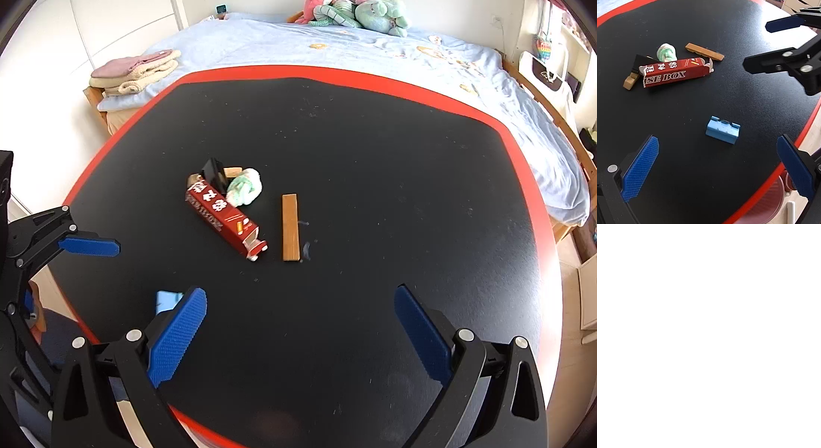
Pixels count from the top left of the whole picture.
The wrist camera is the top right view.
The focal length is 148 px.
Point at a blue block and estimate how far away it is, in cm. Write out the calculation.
Pixel: (723, 130)
Edge pixels: (707, 124), (738, 135)
Size in pixels = sqrt((738 - 707)**2 + (135 - 124)**2) = 33 px
Actual size ~ 3.3 cm
Depth = focal length * actual size / size in pixels = 148 * 3.3 / 33 = 14.8 cm
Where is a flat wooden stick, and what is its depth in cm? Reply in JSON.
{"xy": [704, 51], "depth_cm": 21.0}
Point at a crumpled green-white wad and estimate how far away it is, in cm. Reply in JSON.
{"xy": [666, 52], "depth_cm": 18.5}
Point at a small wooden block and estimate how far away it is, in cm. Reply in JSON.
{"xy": [630, 82], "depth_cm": 16.5}
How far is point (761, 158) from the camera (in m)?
0.143
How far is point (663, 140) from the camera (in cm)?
14.2
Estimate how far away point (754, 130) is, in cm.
15.9
